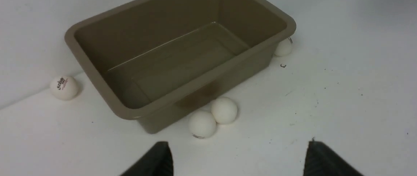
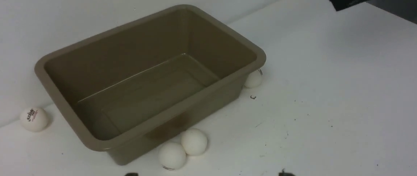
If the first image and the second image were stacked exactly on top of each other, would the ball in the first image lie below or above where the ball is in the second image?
above
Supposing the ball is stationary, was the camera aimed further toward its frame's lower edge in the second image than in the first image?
no
